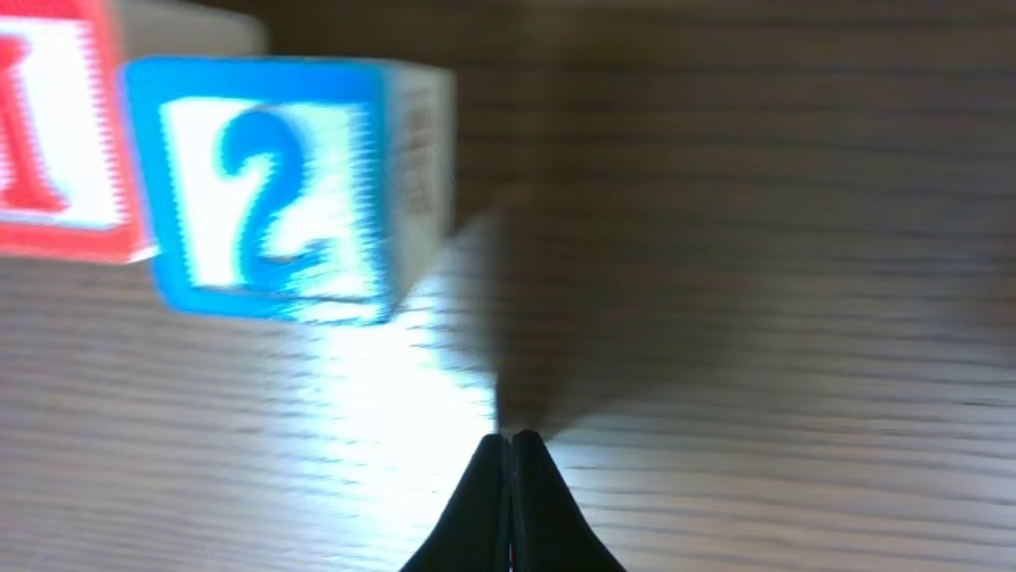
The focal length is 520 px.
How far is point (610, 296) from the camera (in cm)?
8.9
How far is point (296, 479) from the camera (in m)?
0.111
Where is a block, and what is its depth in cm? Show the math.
Pixel: (294, 148)
Opposite edges: (286, 319), (290, 58)
Span in the image = sqrt((290 - 286)^2 + (319 - 58)^2) = 261 px
True span: about 2.9 cm
Depth = focal length * true span / span in the image = 520 * 2.9 / 261 = 5.8 cm
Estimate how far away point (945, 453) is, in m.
0.093
